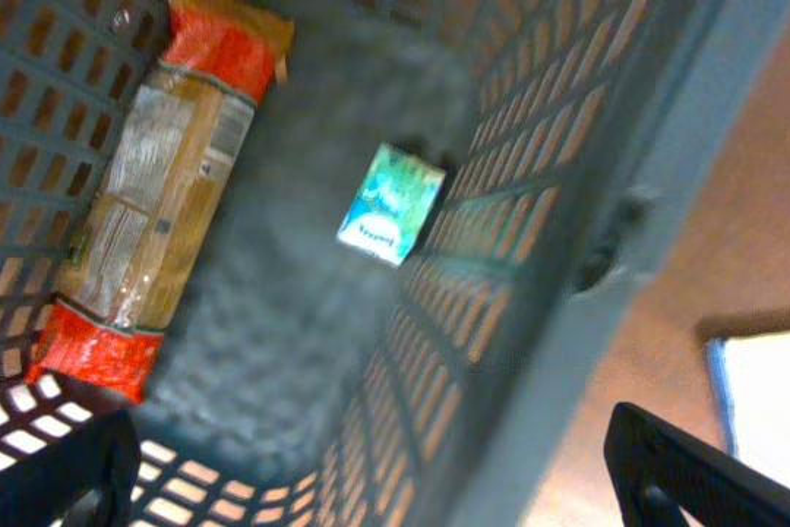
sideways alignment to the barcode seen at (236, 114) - Left by 0.10 m
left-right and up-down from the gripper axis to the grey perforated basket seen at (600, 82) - Right by 0.07 m, up by 0.06 m
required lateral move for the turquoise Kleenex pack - Right
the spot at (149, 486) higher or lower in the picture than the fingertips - Lower
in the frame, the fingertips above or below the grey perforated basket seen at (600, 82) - Below
